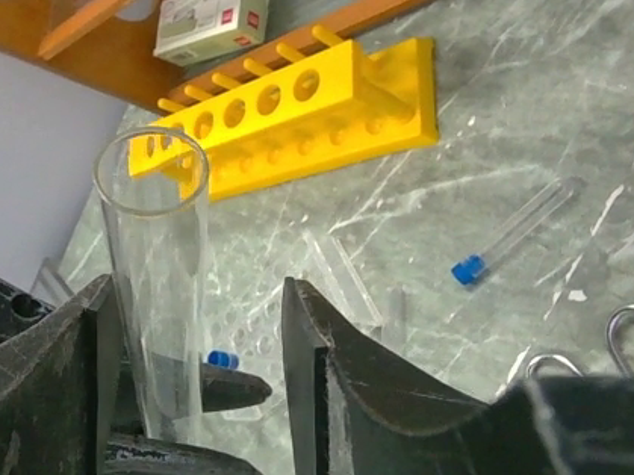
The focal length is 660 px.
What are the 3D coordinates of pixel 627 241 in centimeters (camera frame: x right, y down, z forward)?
(16.1, 0.1, 36.8)

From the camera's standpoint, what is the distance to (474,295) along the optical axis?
41.4 centimetres

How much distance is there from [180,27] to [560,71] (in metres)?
0.327

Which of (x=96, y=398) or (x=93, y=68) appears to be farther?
(x=93, y=68)

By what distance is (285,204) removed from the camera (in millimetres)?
528

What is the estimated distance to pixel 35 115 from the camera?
0.659 metres

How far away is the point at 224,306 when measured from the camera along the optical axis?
54.9 cm

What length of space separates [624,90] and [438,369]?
7.57 inches

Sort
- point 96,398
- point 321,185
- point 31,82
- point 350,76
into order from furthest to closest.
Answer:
1. point 31,82
2. point 321,185
3. point 350,76
4. point 96,398

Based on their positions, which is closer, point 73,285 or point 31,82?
point 31,82

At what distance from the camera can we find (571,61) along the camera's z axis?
0.405 meters

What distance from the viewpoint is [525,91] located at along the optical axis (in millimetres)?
418

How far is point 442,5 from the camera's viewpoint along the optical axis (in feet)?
1.541

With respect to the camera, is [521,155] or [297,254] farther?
[297,254]

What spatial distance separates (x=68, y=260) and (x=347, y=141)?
404 mm

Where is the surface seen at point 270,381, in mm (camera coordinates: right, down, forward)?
(-37, 108, 499)

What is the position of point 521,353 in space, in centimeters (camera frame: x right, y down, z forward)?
(11.3, 6.5, 39.0)

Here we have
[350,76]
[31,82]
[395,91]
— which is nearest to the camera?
[350,76]

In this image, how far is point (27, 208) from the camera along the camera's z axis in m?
0.699

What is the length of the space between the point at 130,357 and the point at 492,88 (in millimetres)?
340

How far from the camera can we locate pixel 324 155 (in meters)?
0.492

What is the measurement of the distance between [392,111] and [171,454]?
1.012 ft

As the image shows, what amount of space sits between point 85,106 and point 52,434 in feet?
2.193
